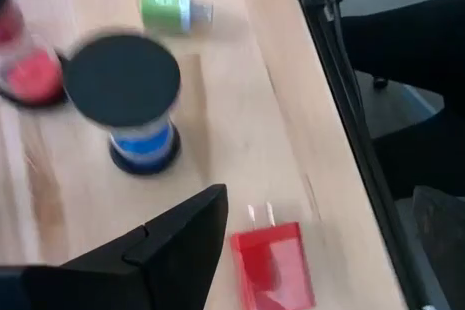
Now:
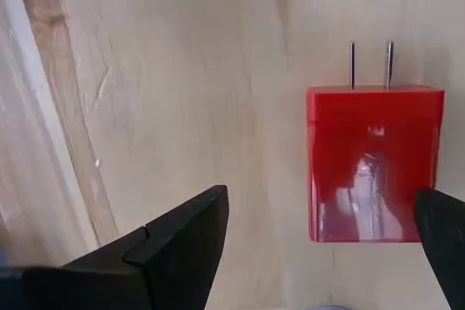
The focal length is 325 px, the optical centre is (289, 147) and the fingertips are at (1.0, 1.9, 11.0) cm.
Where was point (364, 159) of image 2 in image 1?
[269, 265]
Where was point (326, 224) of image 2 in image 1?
out of view
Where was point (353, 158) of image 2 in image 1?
[264, 266]
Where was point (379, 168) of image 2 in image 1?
[278, 269]
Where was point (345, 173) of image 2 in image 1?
[261, 276]
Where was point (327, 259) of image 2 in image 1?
out of view
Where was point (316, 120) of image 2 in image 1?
[241, 249]
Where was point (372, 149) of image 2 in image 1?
[271, 258]
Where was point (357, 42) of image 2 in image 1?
[251, 205]
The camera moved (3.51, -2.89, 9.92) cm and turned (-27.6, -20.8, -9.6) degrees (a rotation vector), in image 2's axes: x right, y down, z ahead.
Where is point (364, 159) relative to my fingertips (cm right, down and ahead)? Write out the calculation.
Same point in image 1: (269, 265)
Lens distortion: small
Corrected for the turn = (269, 265) rotated by (27.6, 20.8, 9.6) degrees = (384, 109)
Shift in y = 109 − 159 = -50 px
Pixels from centre = 109 − 147 = -38 px
Depth = (focal length × move down − pixels from centre × move ahead) ÷ shift = (325 × (-2.89) − (-38) × 9.92) ÷ (-50) = (-939.25 − (-376.96)) ÷ (-50) = -562.29 ÷ (-50) = 11.2 cm
Right of the camera = (x − centre x) × depth ÷ focal length = (364 − 289) × 11.2 ÷ 325 = 2.6 cm
Down from the camera = (y − centre y) × depth ÷ focal length = (159 − 147) × 11.2 ÷ 325 = 0.4 cm
From the fingertips = (right, down, depth) − fingertips = (2.6, 0.4, 11.2) − (1.0, 1.9, 11.0) = (1.6, -1.5, 0.2) cm
Is that point where the fingertips would close? maybe
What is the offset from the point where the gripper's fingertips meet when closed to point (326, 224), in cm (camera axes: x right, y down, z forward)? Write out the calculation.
Same point in image 1: out of view, so can't triangulate
Depth by eye ≈ 12.0 cm
Right of the camera = (x − centre x) × depth ÷ focal length = (326 − 289) × 12.0 ÷ 325 = 1.4 cm
Down from the camera = (y − centre y) × depth ÷ focal length = (224 − 147) × 12.0 ÷ 325 = 2.8 cm
From the fingertips = (right, down, depth) − fingertips = (1.4, 2.8, 12.0) − (1.0, 1.9, 11.0) = (0.4, 0.9, 1.0) cm
Is that point where the fingertips would close? maybe
